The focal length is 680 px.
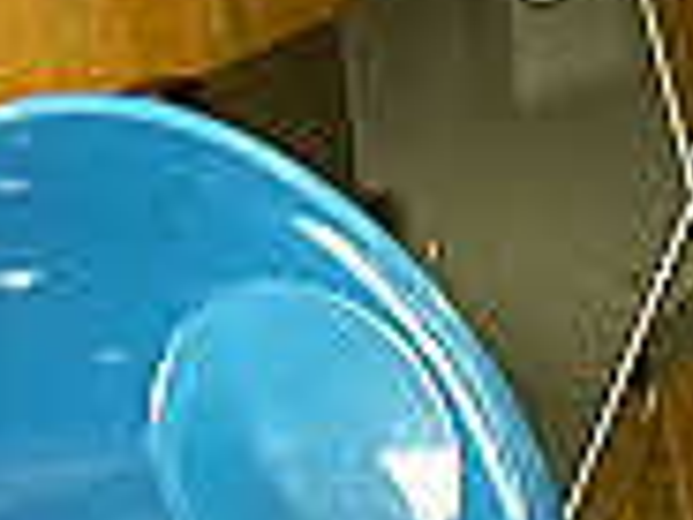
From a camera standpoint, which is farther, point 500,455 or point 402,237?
point 402,237

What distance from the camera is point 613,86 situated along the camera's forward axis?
44.0cm

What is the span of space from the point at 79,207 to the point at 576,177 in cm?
35.2

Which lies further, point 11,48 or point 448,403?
point 11,48

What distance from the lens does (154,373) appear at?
199 millimetres

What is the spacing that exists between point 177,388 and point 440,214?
31.9 centimetres

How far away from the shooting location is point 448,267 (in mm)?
478

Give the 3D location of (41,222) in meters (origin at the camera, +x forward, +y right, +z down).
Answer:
(0.170, -0.071, -0.009)

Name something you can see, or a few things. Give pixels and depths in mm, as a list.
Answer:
- blue bowl (169,395): 199 mm

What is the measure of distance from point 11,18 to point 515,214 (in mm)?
1006

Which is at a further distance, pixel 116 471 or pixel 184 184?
pixel 116 471

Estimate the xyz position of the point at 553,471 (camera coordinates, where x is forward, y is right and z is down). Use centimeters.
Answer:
(40.4, 12.8, 13.1)

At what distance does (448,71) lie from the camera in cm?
50.3

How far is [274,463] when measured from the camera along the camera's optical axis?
7.32 inches

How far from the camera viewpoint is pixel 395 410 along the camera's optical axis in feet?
0.56

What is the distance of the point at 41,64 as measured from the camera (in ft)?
3.67

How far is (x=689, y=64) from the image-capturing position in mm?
683

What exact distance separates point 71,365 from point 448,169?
34.6 centimetres
